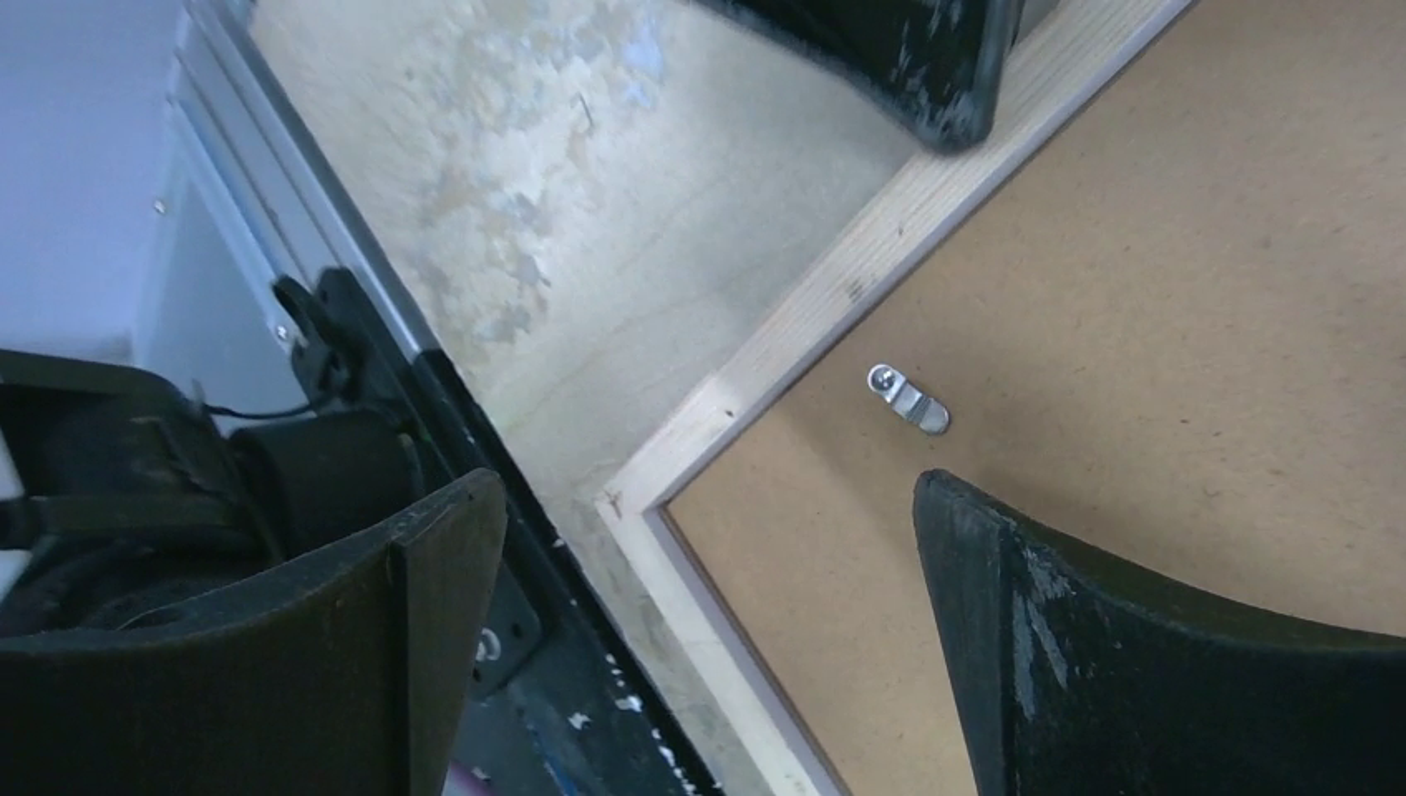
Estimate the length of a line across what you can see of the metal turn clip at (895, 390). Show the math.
True size ≈ 2.3 cm
Endpoints: (869, 370), (945, 429)
Size in the image = √((945 − 869)² + (429 − 370)²) = 96 px
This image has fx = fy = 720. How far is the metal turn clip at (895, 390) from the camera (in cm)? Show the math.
Depth = focal length × true size ÷ size in the image = 720 × 2.3 ÷ 96 = 17.2 cm
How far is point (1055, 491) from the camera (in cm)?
15.7
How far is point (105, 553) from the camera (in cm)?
19.6
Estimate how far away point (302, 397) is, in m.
0.373
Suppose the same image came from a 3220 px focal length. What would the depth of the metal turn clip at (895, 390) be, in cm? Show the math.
Depth = focal length × true size ÷ size in the image = 3220 × 2.3 ÷ 96 = 77.1 cm
